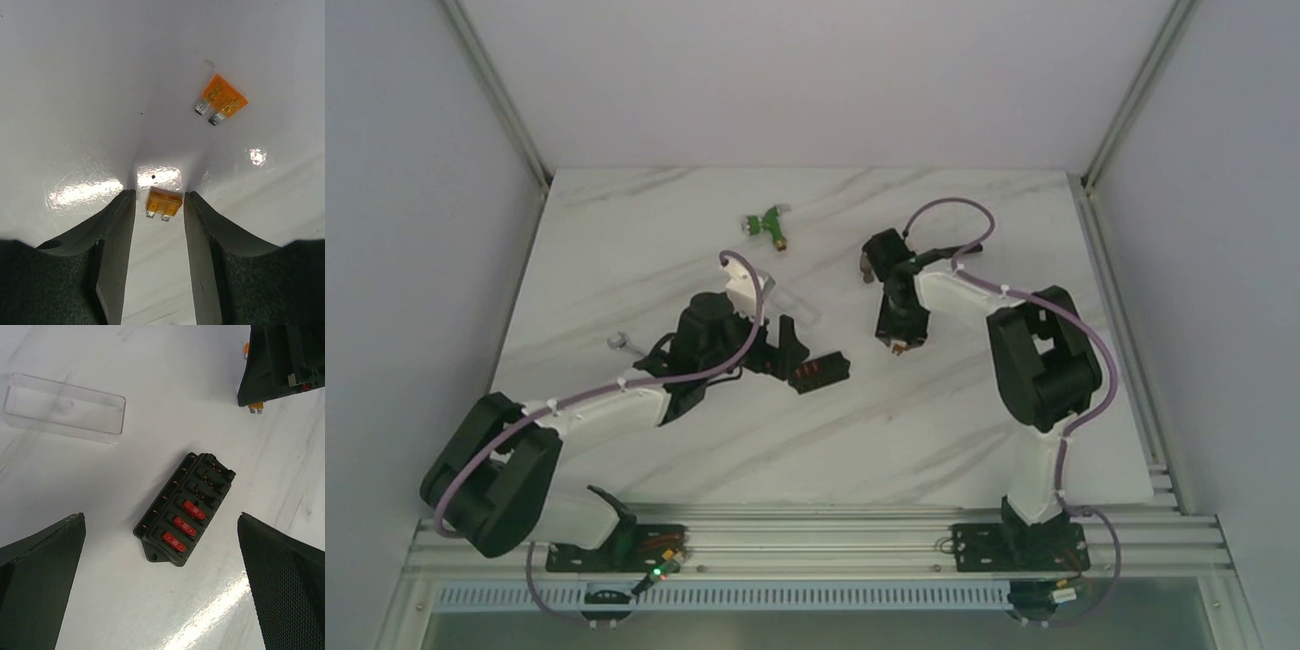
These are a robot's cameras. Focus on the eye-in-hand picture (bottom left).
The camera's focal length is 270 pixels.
Does a 30 millimeters opening suffice to grasp the fuse box at pixel <185, 508> across its width? True or false?
=> false
How far from the camera would you say the fuse box at pixel <185, 508> is? Answer in a sentence.
=> In this image, the depth of the fuse box at pixel <185, 508> is roughly 217 millimeters.
